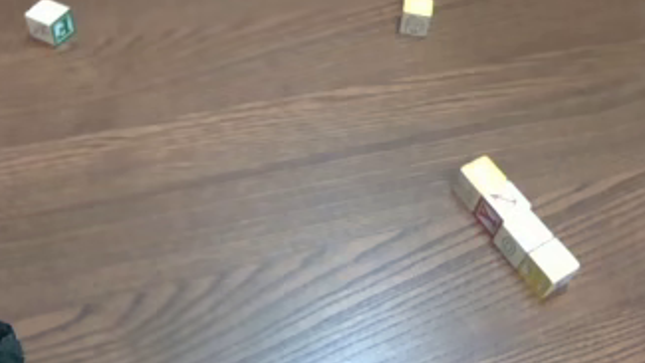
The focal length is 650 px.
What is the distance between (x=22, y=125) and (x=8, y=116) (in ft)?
0.058

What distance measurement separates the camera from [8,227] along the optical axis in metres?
0.507

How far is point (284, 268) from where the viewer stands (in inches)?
20.00

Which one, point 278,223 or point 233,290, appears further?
point 278,223

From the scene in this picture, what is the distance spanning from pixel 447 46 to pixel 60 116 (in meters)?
0.386

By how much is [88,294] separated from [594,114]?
1.616 ft

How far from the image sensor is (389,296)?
0.503 m

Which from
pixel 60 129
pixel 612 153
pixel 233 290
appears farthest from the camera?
pixel 612 153

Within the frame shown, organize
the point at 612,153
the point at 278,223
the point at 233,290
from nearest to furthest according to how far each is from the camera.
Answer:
the point at 233,290
the point at 278,223
the point at 612,153

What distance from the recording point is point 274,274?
0.504 m

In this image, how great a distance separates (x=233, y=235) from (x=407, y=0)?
31.6 centimetres

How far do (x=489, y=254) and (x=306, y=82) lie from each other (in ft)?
0.782

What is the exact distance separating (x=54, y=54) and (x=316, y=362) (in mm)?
383

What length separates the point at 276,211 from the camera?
53.8cm

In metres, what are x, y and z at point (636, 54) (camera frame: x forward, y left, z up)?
(0.694, -0.350, 0.141)

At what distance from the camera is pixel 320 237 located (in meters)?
0.526

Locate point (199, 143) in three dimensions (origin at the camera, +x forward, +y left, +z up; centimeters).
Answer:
(57.0, 10.7, 3.4)

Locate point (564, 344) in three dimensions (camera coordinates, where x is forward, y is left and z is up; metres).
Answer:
(0.490, -0.184, -0.123)

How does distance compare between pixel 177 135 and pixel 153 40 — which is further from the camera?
pixel 153 40

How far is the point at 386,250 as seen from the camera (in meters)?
0.524

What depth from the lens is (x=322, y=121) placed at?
59.6 centimetres

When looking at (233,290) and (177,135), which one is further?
(177,135)

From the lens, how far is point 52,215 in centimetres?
51.7
